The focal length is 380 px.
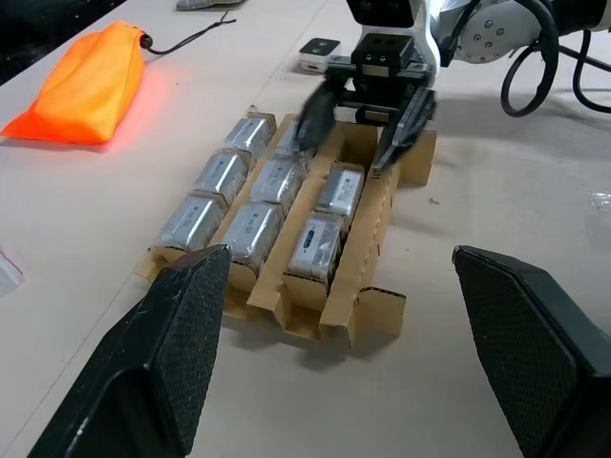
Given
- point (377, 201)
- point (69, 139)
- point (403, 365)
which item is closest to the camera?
point (403, 365)

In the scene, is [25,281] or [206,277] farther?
[25,281]

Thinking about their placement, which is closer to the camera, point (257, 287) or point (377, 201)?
point (257, 287)

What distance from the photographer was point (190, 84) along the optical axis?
467 mm

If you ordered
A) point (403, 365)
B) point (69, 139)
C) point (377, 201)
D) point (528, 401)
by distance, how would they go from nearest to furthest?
point (528, 401)
point (403, 365)
point (377, 201)
point (69, 139)

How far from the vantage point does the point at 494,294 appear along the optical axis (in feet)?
0.27

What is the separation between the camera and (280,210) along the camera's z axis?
9.59 inches

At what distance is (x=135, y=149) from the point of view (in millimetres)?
395

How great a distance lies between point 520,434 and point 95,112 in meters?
0.45

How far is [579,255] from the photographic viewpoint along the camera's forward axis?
0.822ft

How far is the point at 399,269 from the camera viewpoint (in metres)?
0.26

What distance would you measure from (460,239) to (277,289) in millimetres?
140

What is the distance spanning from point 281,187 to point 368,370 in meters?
0.13

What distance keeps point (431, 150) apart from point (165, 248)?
0.651 ft

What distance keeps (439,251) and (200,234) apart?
0.16 meters

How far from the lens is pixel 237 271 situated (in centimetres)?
22.6

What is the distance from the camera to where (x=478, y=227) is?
10.78 inches

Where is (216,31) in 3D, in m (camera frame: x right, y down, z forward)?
(-0.133, -0.299, 0.555)

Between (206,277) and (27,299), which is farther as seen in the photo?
(27,299)

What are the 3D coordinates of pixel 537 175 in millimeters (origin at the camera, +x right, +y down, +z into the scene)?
(184, -47, 300)

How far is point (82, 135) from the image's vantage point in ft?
1.32

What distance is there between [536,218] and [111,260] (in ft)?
1.07

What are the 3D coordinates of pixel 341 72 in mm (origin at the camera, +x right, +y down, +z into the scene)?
(25, -113, 263)
